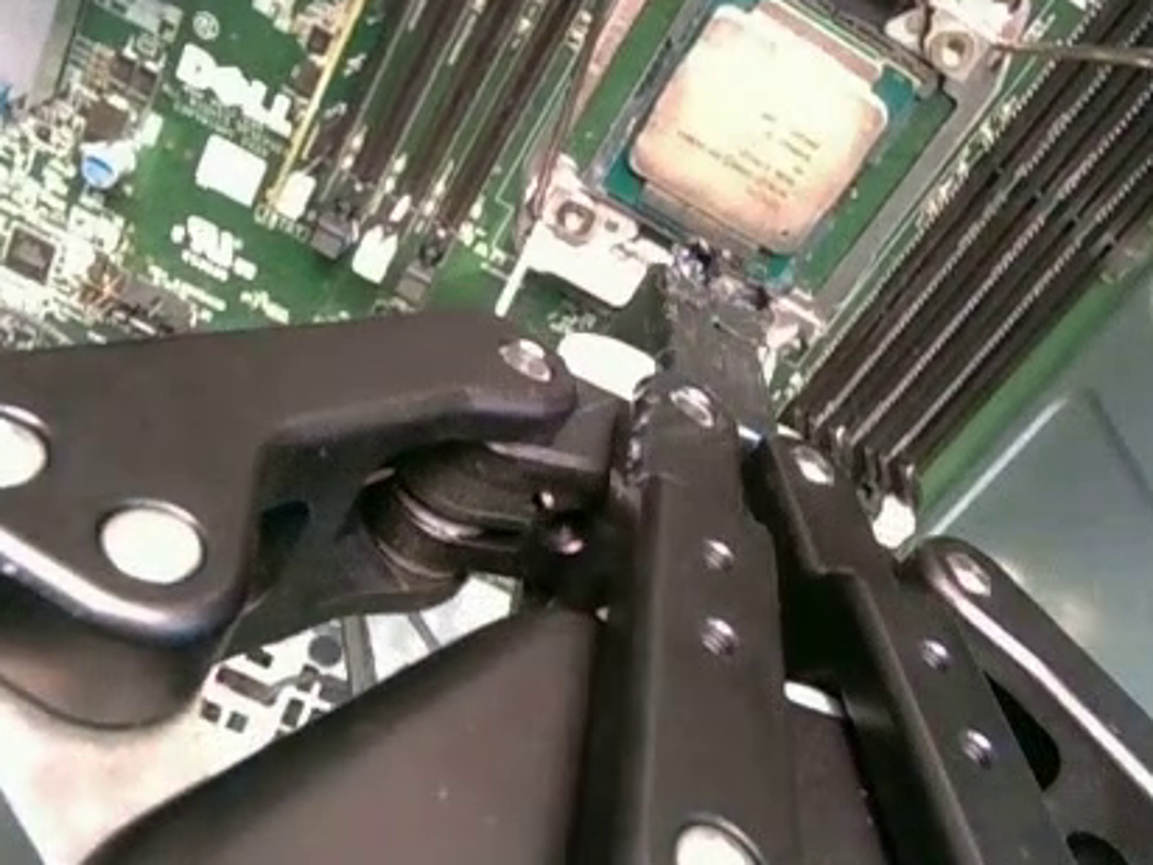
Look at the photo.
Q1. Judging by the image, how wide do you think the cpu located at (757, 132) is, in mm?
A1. 43 millimetres

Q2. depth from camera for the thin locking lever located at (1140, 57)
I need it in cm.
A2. 17.2 centimetres

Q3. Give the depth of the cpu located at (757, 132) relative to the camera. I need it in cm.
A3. 22.7 centimetres

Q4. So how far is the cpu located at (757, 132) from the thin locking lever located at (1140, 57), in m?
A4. 0.076 metres

